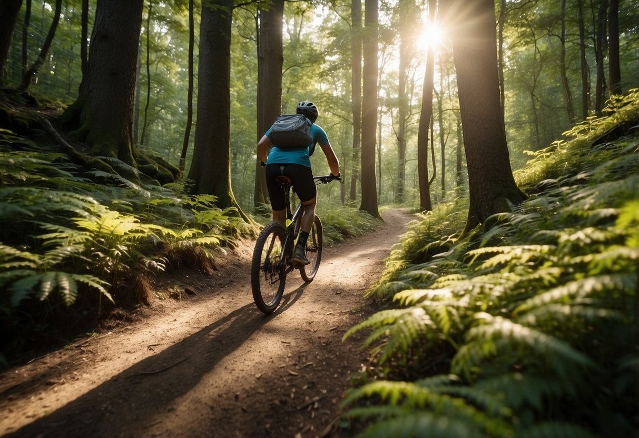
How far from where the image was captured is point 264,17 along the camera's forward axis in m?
8.59

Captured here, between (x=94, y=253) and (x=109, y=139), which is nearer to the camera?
(x=94, y=253)

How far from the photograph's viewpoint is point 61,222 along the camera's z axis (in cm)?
312

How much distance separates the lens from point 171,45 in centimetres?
2250

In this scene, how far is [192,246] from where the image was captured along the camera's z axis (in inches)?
169

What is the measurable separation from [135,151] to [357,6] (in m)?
15.4

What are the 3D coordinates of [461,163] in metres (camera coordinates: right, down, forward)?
(9.42, -3.69, 18.33)

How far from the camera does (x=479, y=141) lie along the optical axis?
3.73 meters

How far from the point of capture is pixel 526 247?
1847 millimetres

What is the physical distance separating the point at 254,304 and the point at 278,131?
2.27 metres

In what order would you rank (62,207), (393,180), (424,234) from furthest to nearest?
(393,180)
(424,234)
(62,207)

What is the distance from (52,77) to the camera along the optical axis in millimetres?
16234

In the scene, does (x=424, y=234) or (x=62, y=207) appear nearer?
(x=62, y=207)

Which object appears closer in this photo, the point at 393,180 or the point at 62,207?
the point at 62,207

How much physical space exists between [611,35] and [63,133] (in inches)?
548

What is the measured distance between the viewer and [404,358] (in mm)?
1742

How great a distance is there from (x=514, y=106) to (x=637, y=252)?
29.4m

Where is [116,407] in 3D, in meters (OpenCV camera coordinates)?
(-1.29, 1.20, 1.75)

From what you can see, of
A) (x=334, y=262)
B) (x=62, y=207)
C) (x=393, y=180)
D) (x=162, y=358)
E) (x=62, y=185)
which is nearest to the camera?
(x=162, y=358)

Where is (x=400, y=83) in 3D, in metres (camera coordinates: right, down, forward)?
(6.44, -10.76, 21.89)

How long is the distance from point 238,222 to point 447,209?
4528 mm

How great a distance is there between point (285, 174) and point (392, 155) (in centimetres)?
4015

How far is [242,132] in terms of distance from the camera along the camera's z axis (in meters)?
21.0
